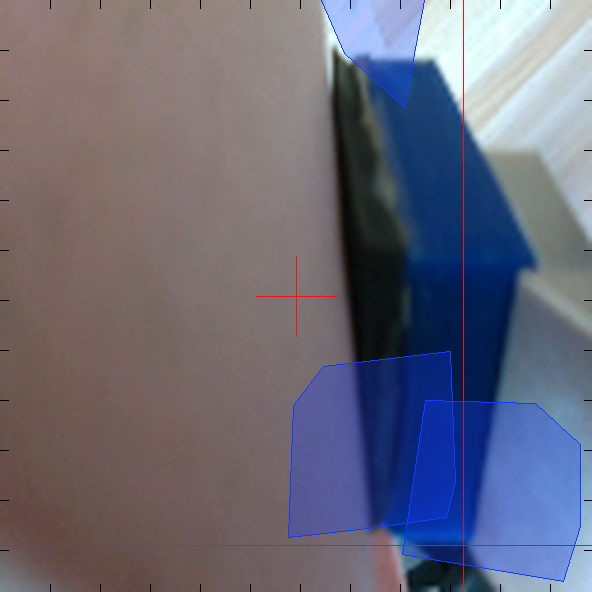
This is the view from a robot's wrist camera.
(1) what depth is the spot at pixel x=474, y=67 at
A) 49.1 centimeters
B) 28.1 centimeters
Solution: A)
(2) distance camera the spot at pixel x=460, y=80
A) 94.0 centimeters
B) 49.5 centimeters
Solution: B)
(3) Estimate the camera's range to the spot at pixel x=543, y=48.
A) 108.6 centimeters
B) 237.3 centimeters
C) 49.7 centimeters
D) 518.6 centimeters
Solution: C)
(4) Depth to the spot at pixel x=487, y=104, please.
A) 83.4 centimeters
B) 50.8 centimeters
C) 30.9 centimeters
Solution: B)
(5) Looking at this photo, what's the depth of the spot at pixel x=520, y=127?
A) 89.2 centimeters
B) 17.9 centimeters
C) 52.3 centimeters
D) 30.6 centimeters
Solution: C)
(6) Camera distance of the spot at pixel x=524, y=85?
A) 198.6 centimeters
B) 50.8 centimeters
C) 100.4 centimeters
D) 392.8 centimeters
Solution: B)
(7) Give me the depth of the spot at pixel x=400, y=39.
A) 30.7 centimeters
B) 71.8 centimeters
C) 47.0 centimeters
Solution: C)
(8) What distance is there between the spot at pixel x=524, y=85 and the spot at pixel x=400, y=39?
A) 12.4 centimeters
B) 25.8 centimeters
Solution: A)
